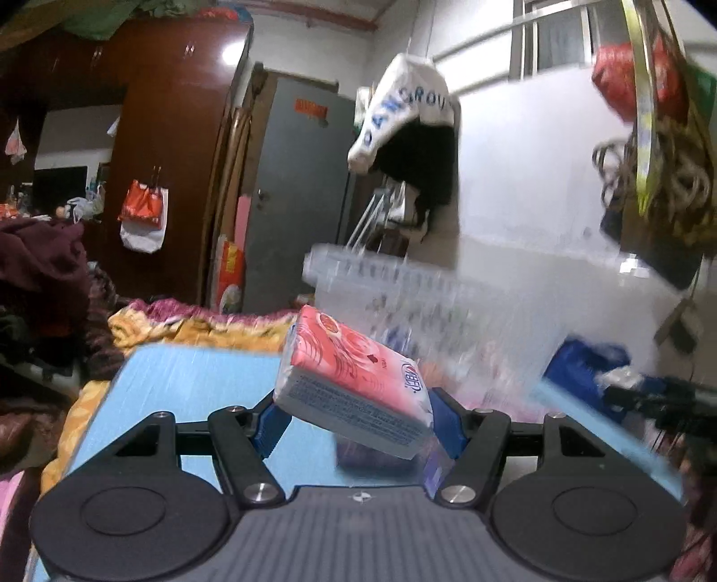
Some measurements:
### Give the depth of point <222, 96> relative to the camera. I need it in centimeters. Number only.
176.4

### Estimate depth: the white wall @ <538, 202>. I need it in centimeters. Number only.
91.8

### How far back from the lens is point <285, 171>, in centimeters? Number only.
239.7

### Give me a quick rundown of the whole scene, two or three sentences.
A black gripper holds a pink and white packaged block over a light blue surface in a cluttered room. Behind it are a white plastic basket, a tall brown cabinet and a grey door. Bags and cloth items hang on the right side against a pale wall.

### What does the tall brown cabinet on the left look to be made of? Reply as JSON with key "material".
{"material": "wood"}

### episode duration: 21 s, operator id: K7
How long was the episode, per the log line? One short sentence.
The episode lasted 21 s.

### What's the z-distance of the blue table @ <193, 385> from the camera, in centimeters? Number only.
27.3

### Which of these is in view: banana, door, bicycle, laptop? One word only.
Door

